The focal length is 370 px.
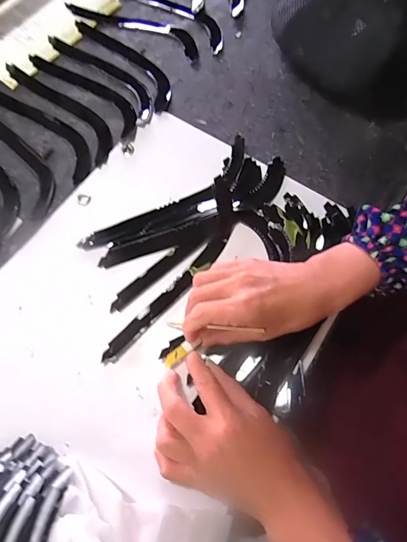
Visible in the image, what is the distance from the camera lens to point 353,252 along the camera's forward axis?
32.1 cm

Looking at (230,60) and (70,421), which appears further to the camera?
(230,60)

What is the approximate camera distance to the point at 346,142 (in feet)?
1.455

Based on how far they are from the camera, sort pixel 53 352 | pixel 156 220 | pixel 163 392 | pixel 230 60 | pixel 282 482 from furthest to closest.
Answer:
pixel 230 60 → pixel 156 220 → pixel 53 352 → pixel 163 392 → pixel 282 482

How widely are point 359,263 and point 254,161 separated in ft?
0.630

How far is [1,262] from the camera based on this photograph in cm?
41.4

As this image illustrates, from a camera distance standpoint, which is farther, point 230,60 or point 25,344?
point 230,60

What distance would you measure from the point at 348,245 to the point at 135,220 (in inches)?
8.92

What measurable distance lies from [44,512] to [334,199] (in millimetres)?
393

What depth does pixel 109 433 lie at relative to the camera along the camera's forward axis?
13.42 inches

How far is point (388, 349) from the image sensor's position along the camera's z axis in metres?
0.485

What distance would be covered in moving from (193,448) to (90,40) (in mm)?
551

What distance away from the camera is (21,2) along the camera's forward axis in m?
0.568

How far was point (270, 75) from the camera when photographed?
0.485 m

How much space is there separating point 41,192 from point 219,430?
0.332 meters

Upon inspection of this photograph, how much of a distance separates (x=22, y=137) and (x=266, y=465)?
46.3cm

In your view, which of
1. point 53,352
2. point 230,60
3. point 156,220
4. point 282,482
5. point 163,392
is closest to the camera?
point 282,482

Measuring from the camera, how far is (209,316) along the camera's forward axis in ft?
1.001

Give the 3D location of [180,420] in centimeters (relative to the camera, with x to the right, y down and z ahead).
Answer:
(-1.5, 11.9, 30.1)

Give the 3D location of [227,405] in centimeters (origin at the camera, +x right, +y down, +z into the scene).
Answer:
(2.2, 10.8, 30.1)

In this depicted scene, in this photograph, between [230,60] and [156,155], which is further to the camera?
[230,60]

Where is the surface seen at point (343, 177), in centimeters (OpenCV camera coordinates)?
(16.9, -11.1, 42.7)

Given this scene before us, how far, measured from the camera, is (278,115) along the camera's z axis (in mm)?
461
